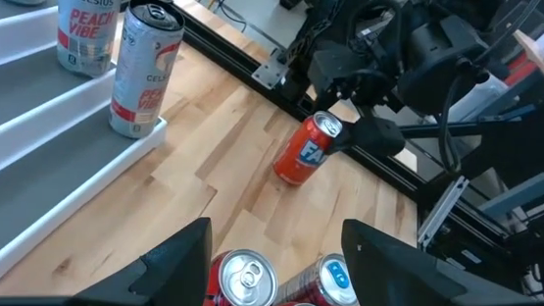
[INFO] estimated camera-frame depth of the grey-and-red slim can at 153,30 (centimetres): 29.5
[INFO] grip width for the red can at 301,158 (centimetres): 6.1
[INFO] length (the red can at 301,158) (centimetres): 12.5
